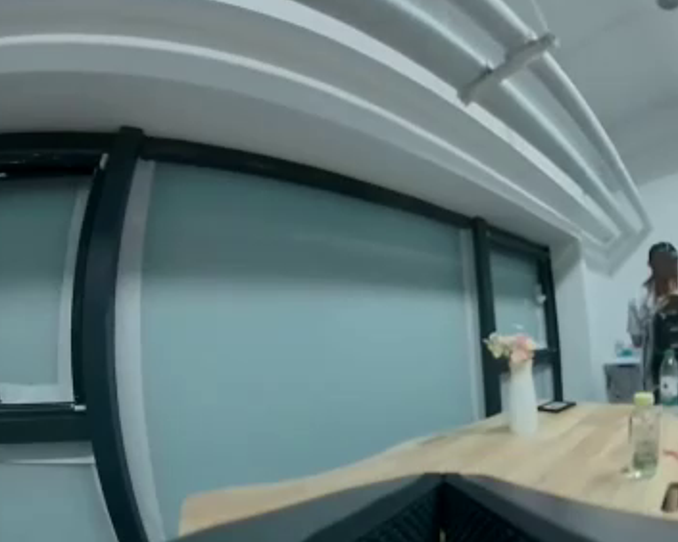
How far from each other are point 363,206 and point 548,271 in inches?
69.50

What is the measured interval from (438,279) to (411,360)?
475mm

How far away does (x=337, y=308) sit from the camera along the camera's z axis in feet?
3.952

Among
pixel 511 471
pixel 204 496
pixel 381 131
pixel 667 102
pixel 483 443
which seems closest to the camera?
pixel 511 471

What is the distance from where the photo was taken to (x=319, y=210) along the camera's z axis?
1287mm

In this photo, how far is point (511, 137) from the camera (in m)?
1.312

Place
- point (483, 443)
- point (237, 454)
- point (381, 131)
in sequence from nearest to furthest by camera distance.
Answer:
point (483, 443) → point (237, 454) → point (381, 131)

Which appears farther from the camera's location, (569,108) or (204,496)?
(569,108)

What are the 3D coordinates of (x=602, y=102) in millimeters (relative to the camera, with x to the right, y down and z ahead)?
(2512, -1990, 2163)

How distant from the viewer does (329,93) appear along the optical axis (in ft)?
3.379

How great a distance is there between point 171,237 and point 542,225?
204.4 centimetres

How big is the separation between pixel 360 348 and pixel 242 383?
477 mm

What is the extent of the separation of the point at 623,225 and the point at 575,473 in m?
2.898

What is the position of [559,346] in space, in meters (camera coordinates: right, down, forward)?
(1.779, 0.568, 1.864)

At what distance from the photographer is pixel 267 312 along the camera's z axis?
108.6 centimetres

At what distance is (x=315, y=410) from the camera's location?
3.444 feet

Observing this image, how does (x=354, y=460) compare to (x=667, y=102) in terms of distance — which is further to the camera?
(x=667, y=102)

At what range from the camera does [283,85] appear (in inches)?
37.57

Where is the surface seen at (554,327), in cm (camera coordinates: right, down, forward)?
(172.9, 40.7, 191.3)

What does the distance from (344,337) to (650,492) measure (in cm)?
109.4

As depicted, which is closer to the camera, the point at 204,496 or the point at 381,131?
the point at 204,496

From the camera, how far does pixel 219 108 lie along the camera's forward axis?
93.7 centimetres

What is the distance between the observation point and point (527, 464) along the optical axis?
1.546 feet
